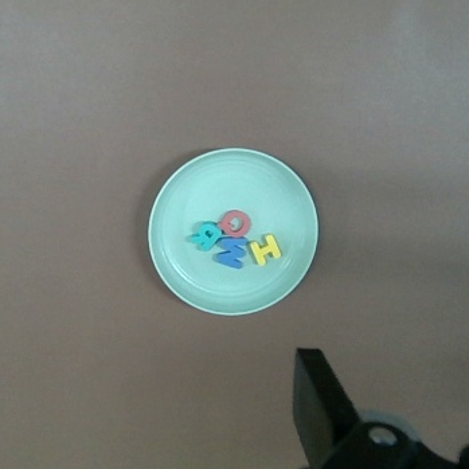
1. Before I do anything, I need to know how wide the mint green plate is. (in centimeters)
19.8cm
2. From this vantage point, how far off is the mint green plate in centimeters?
62.1cm
